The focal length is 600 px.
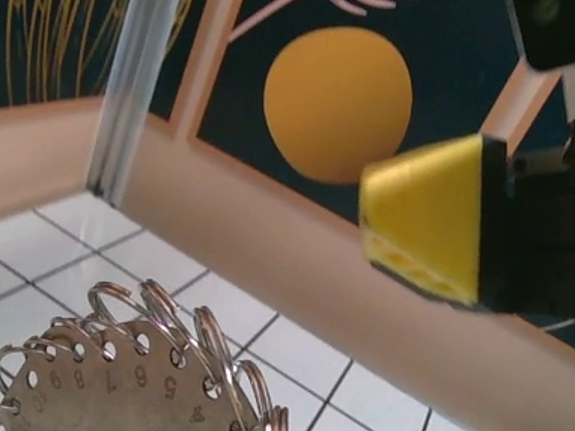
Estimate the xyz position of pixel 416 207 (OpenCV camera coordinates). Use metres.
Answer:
(0.040, -0.002, 0.186)

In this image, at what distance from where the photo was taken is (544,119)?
625 millimetres

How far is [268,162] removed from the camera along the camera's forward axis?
75.2cm

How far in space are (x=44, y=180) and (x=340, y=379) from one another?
43.3 cm

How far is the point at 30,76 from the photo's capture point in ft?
2.072

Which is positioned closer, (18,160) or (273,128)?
(18,160)

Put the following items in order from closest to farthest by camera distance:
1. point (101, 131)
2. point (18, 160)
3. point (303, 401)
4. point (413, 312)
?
point (303, 401) → point (18, 160) → point (413, 312) → point (101, 131)

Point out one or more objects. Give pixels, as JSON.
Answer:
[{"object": "keyring", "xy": [2, 407]}]

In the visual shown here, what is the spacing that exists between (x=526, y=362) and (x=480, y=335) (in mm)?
58

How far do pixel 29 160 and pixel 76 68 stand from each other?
12.0 centimetres

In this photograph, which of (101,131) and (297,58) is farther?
(101,131)

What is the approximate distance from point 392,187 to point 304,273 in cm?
59.0

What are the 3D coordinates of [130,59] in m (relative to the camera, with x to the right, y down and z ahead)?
(-0.198, -0.195, 0.755)

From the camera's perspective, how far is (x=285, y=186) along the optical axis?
751 mm

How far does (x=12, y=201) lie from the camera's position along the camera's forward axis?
68.0 cm

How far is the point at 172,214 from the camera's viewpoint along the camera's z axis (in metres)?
0.818

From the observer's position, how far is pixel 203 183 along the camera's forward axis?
789mm

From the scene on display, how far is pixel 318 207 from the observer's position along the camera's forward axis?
740 mm
